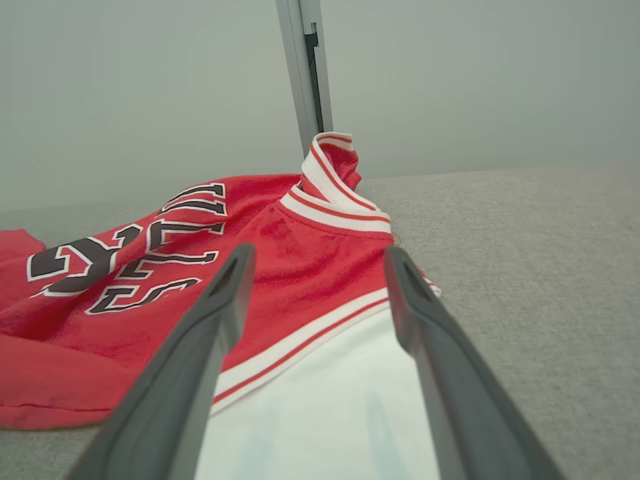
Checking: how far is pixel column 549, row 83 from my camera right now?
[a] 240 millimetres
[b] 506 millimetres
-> [b]
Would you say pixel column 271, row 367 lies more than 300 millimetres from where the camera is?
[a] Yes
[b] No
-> [b]
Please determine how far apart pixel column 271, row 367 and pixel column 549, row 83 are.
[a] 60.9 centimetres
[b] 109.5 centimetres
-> [a]
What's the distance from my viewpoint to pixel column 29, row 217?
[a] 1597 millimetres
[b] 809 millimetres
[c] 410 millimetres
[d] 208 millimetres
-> [c]
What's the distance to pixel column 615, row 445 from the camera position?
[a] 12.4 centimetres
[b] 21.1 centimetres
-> [a]
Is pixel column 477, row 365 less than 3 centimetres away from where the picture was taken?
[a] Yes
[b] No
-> [b]
